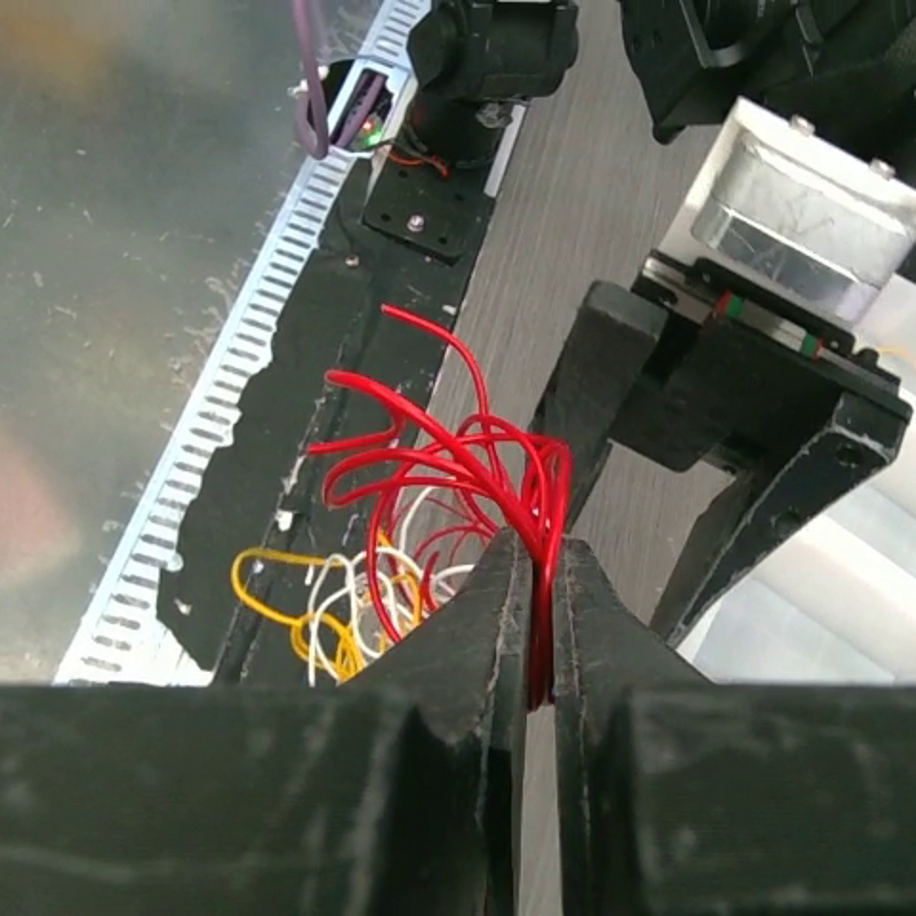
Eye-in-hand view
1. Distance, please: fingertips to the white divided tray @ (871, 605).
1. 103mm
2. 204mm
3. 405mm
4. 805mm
3
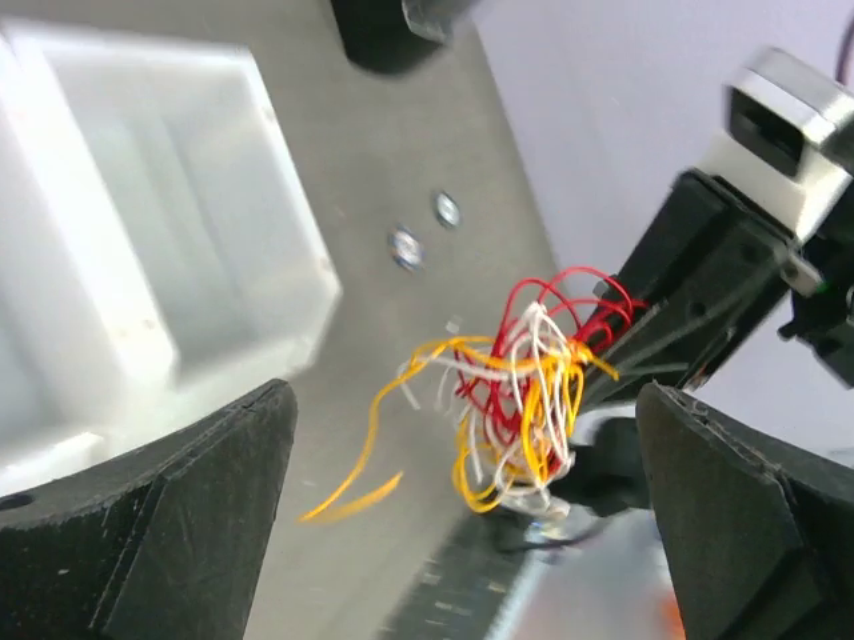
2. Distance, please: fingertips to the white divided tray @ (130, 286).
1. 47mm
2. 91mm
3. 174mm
3
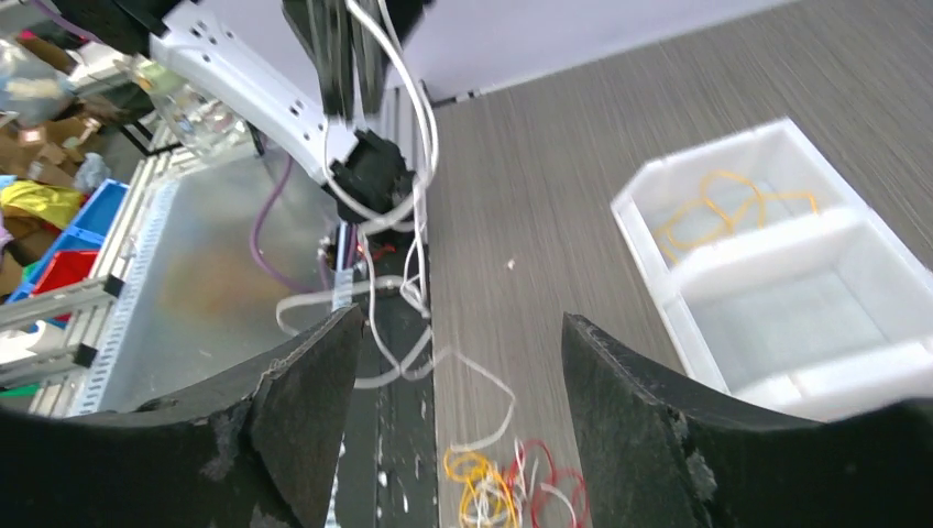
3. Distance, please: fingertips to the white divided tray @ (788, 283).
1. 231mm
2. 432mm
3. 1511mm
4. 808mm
2
